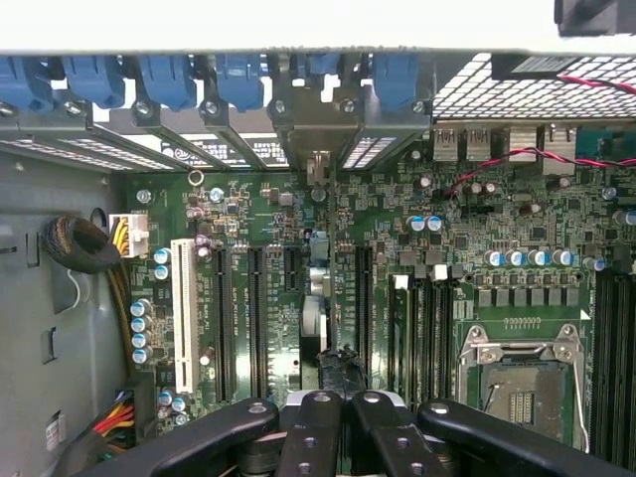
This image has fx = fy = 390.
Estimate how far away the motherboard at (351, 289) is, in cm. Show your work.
Physical span ~ 27.4 cm
Endpoints: (131, 280), (595, 300)
Span in pixels = sqrt((595 - 131)**2 + (300 - 280)**2) = 464 px
Distance from the camera = focal length * physical span / span in pixels = 390 * 27.4 / 464 = 23.0 cm
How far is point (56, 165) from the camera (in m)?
0.173
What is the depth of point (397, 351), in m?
0.231
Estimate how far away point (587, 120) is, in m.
0.189
